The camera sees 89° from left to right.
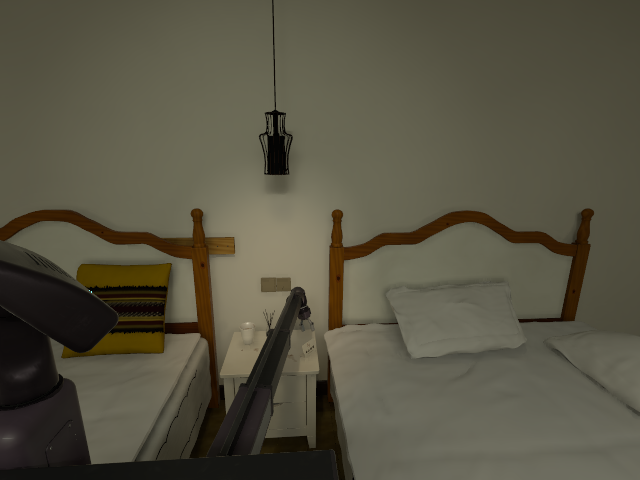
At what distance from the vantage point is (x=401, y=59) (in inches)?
64.81

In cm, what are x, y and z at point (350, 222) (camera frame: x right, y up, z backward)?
(17.2, 9.8, -183.0)

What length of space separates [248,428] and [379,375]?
2.699 ft

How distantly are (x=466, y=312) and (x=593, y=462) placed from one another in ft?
2.402

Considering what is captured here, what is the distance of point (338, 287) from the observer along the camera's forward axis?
1.830 m

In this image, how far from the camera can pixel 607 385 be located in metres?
1.348

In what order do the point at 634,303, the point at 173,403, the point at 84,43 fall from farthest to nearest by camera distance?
the point at 634,303 → the point at 84,43 → the point at 173,403

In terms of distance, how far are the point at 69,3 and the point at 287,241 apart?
58.57 inches

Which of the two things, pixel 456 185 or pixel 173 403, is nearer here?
pixel 173 403

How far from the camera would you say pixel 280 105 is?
1.654 metres

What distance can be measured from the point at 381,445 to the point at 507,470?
1.268 feet

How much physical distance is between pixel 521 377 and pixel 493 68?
1.524 meters

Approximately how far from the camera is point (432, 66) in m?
1.666

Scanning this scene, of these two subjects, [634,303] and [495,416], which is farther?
[634,303]

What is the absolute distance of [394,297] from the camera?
182.2cm

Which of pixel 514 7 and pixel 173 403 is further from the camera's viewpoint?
pixel 514 7

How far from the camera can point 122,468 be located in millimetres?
345

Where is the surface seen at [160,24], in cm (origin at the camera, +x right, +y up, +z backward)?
(-74.9, 101.2, -152.8)

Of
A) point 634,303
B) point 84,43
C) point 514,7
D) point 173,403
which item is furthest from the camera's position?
point 634,303

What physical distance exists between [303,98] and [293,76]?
0.113 m

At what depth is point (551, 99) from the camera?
5.750 feet

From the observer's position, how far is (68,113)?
1587 millimetres

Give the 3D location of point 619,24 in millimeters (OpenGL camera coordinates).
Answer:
(1554, 1118, -1688)
